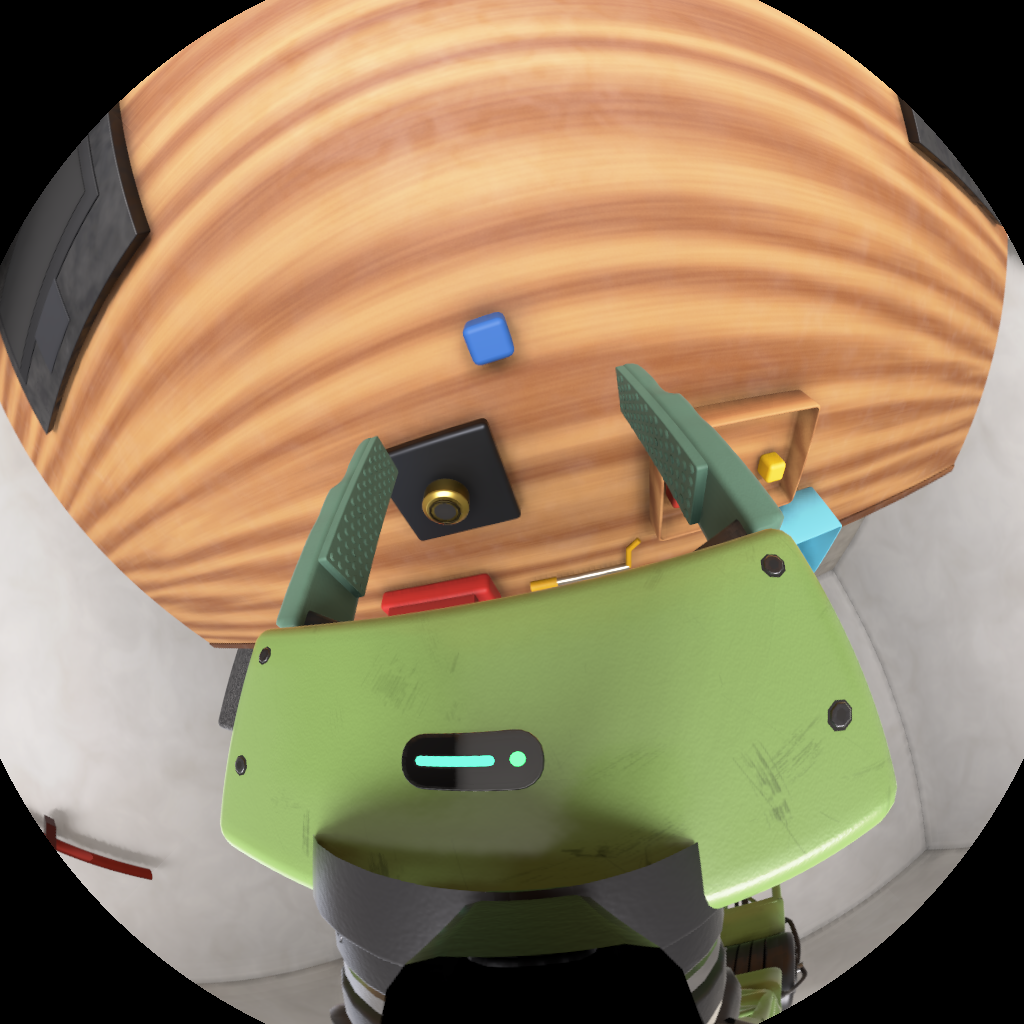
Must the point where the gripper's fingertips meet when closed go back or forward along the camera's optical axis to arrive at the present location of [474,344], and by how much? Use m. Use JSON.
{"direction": "forward", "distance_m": 0.094}

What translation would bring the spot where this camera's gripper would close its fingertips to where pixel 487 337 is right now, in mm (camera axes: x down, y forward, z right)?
(-91, 91, -12)

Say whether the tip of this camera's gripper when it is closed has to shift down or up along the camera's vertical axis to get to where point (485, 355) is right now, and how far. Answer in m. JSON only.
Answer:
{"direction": "up", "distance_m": 0.080}

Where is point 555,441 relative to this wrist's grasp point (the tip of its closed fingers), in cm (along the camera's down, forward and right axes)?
(-3.2, 19.9, 5.0)

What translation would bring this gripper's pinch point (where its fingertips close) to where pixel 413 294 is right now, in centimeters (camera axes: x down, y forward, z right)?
(-13.6, 8.9, -7.3)

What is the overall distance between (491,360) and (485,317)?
36 mm

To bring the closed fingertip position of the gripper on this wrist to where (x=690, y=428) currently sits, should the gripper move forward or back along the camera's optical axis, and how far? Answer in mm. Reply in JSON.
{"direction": "back", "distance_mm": 56}

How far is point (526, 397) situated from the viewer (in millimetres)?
304

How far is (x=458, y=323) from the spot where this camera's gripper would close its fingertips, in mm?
165

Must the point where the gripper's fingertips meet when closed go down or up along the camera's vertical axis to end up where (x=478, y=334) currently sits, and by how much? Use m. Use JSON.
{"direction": "up", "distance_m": 0.092}

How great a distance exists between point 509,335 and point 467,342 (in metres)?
0.032

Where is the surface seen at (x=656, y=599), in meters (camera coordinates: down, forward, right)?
(0.012, 0.044, 0.020)

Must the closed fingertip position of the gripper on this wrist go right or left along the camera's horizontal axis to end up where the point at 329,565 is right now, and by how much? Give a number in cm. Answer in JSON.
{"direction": "left", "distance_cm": 5.0}

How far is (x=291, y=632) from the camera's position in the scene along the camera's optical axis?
5.7cm

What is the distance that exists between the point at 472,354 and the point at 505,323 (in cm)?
3.5

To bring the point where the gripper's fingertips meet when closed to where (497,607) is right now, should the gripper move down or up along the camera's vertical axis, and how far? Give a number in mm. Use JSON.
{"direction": "down", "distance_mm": 53}

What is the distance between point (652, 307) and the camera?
0.244 m

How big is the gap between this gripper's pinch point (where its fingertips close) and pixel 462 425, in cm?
18.0

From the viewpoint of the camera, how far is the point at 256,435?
0.985 feet

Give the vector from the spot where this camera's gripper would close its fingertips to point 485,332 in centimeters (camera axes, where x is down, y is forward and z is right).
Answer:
(-9.4, 8.8, -1.4)
